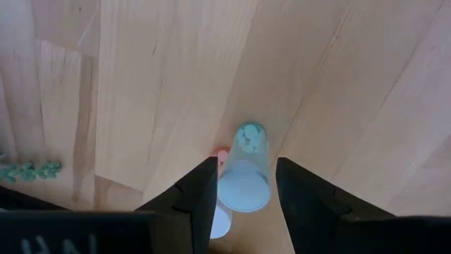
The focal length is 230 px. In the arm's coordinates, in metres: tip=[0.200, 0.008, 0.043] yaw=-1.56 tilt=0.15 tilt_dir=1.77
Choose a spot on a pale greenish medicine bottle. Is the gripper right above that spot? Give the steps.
Pale greenish medicine bottle: pixel (243, 183)
Where the gripper would land: (248, 169)
Gap right in the picture ~ -0.002 m
Gap up in the picture ~ -0.005 m
Picture right, in the arm's axes = (cos(yaw), sin(yaw)) = (cos(-1.56), sin(-1.56)) = (0.011, -1.000)
Picture up, in the arm's axes = (-sin(yaw), cos(yaw)) = (1.000, 0.011)
Move = gap right * picture right + gap up * picture up = -0.002 * (0.011, -1.000) + (-0.005) * (1.000, 0.011) = (-0.005, 0.002) m
Target = tip + move = (0.200, 0.008) + (-0.005, 0.002) = (0.195, 0.010) m
Length of the move = sqrt((-0.005)**2 + 0.002**2) = 0.005 m
Lined up (within 0.02 m)? 0.005 < 0.02, so yes
